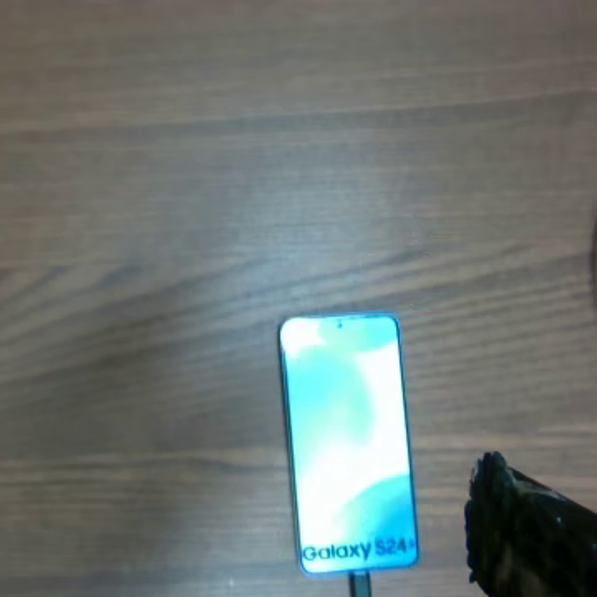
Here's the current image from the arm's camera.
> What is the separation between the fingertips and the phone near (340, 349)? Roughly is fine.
Roughly 25 centimeters
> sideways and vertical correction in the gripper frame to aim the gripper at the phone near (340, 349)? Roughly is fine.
Right: 7 centimeters; down: 10 centimeters
